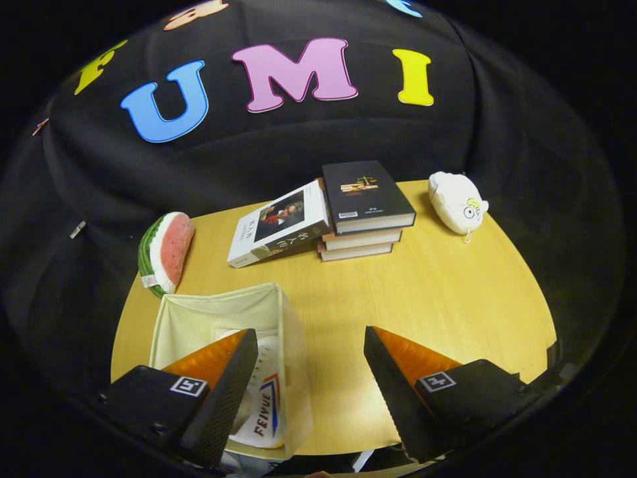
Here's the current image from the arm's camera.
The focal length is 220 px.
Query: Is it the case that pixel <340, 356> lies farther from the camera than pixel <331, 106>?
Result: No.
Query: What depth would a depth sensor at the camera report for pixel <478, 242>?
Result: 45.8 centimeters.
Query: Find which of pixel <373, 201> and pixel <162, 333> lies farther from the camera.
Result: Pixel <373, 201>.
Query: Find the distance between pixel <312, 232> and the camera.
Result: 43.1 centimeters.
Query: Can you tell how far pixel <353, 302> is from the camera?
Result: 40.5 centimeters.
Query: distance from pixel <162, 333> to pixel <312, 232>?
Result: 34.9 centimeters.
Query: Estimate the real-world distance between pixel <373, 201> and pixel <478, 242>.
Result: 31.9 centimeters.
